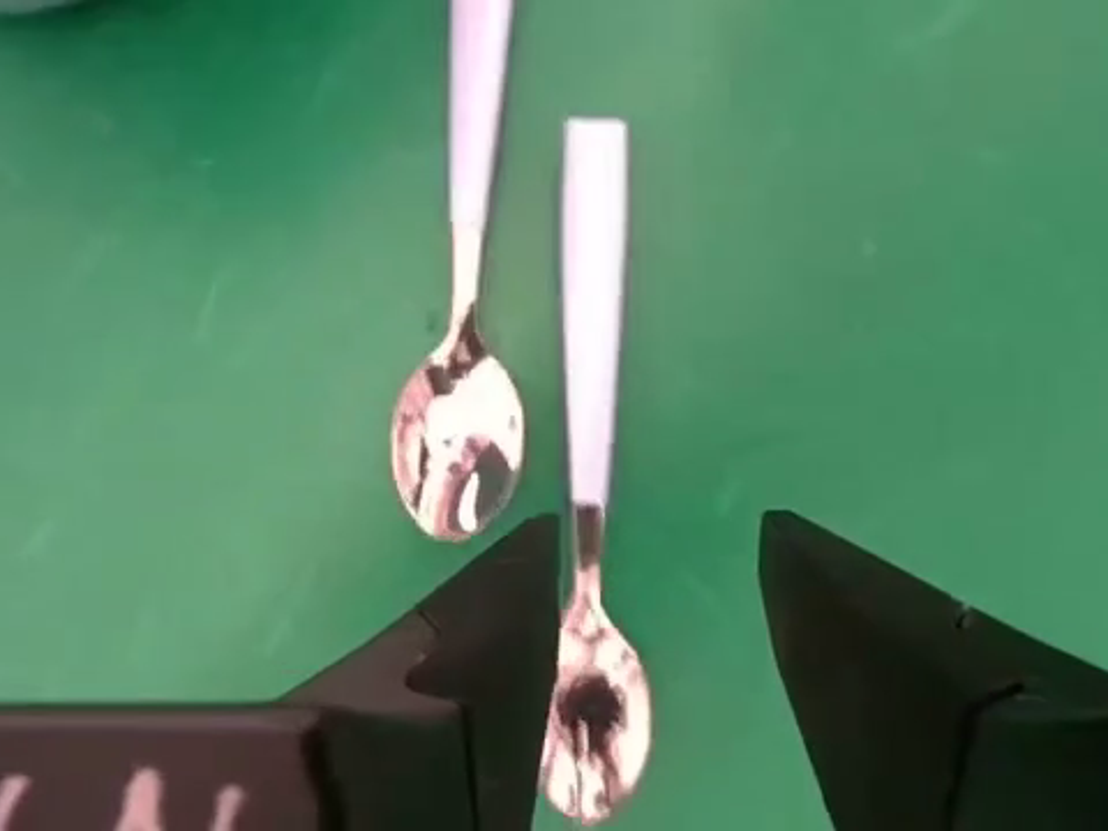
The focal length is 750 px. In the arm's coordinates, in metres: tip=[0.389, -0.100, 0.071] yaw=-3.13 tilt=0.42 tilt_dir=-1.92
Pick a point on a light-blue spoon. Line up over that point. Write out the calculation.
Light-blue spoon: at (592, 416)
Going straight down, the gripper lands at: (588, 516)
Offset right in the image ≈ 0.000 m
Offset up in the image ≈ 0.023 m
Image right, in the arm's axes = (cos(yaw), sin(yaw)) = (cos(-3.13), sin(-3.13)) = (-1.000, -0.012)
Image up, in the arm's axes = (-sin(yaw), cos(yaw)) = (0.012, -1.000)
Move = offset right × image right + offset up × image up = 0.000 × (-1.000, -0.012) + 0.023 × (0.012, -1.000) = (0.000, -0.023) m
Goal = tip + move = (0.389, -0.100) + (0.000, -0.023) = (0.389, -0.123) m
Length of the move = √(0.000² + (-0.023)²) = 0.023 m
Already lined up (within 0.02 m)? 0.023 ≥ 0.02, so no
